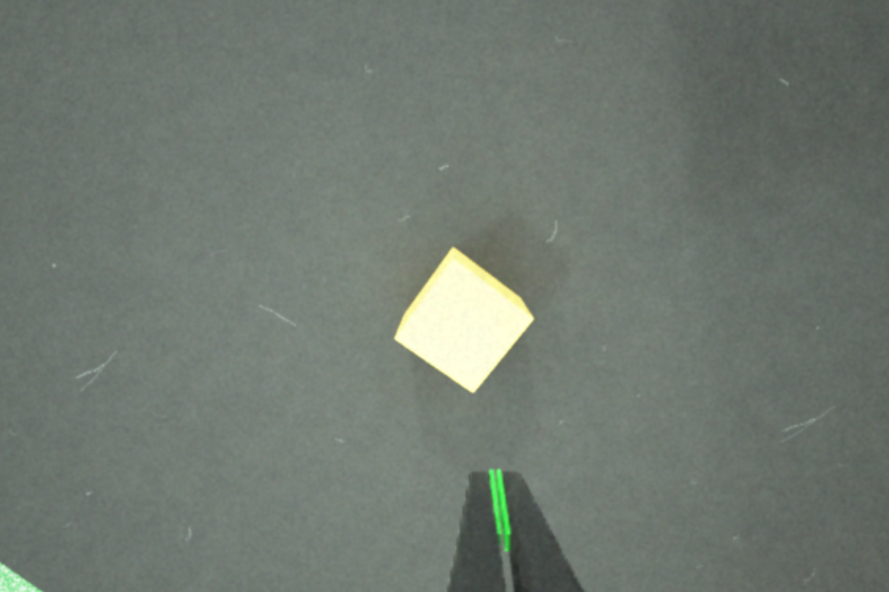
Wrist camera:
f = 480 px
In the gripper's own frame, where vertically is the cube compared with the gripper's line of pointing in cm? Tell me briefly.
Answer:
Should be 2.0 cm up.
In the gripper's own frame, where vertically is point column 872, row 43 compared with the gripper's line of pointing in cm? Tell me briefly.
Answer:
Should be 14.1 cm up.
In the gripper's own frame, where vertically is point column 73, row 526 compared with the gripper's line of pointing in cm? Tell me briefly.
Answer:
Should be 12.9 cm down.
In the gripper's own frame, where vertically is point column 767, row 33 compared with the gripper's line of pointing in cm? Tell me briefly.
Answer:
Should be 14.4 cm up.
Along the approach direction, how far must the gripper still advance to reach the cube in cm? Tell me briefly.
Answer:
9.9 cm ahead.
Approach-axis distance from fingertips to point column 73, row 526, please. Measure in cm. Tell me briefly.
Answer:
Around 14.3 cm to go.
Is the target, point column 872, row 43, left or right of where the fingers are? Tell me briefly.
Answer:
Right, no doubt.
